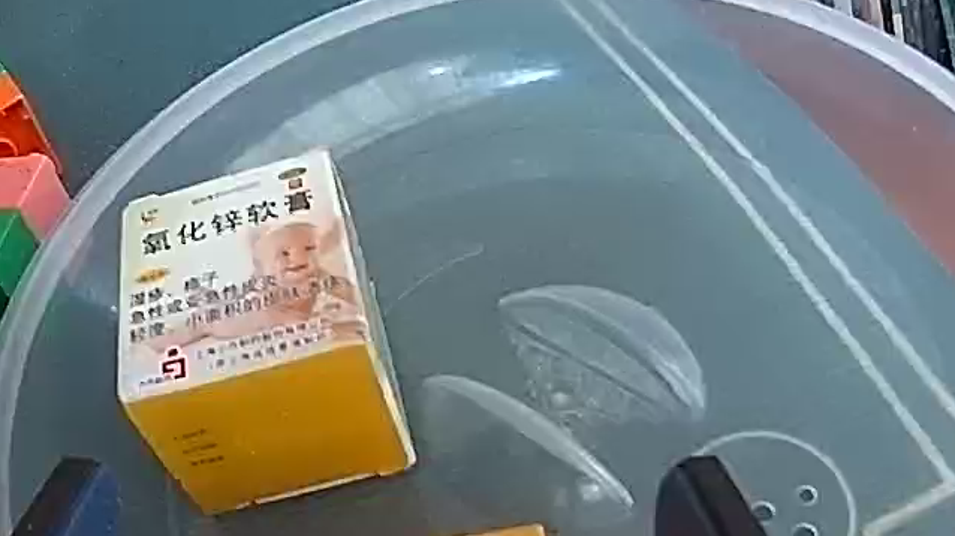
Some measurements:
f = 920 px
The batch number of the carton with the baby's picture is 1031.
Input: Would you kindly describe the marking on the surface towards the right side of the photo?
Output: Two pale, roughly parallel lines run diagonally across it.
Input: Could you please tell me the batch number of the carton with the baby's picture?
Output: 1031.
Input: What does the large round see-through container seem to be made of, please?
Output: Clear plastic.
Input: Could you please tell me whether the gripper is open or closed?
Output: It is open.
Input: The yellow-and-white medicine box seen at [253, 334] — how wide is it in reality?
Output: 46 mm
